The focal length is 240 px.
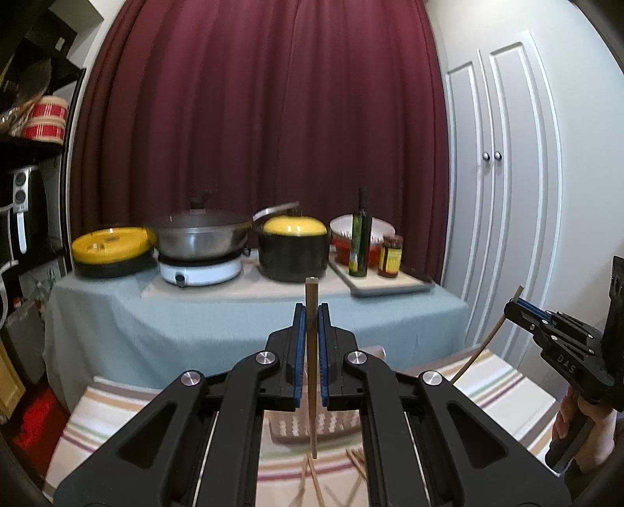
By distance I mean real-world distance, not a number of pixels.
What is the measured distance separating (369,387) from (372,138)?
1087 mm

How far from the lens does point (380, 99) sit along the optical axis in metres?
0.91

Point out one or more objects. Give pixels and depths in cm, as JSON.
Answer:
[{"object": "sauce jar", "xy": [391, 256], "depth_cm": 69.8}, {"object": "oil bottle", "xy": [361, 238], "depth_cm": 68.4}, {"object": "striped cloth", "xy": [488, 386], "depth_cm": 38.0}, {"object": "yellow lid", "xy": [294, 226], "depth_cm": 64.9}, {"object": "blue cloth", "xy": [250, 324], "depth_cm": 52.5}, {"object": "big red curtain", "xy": [254, 117], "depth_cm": 88.4}]

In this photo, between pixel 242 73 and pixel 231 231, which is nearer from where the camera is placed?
pixel 231 231

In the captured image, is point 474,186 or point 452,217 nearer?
point 474,186

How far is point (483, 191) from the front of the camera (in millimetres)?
843

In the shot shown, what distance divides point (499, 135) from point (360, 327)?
38.16 inches

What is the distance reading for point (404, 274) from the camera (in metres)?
0.76

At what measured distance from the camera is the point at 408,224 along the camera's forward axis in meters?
1.05

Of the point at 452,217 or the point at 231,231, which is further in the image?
the point at 452,217

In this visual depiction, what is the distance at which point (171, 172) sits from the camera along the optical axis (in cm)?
83.6

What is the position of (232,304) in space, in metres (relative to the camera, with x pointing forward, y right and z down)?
(0.556, -0.196, 0.127)

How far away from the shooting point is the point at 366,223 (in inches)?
26.61

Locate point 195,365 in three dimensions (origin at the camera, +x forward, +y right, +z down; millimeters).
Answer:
(471, -275, 266)

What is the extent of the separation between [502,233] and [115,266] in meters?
1.34

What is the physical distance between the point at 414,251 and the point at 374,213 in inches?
9.87

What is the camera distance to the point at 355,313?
0.59 metres

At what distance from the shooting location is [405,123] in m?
0.96
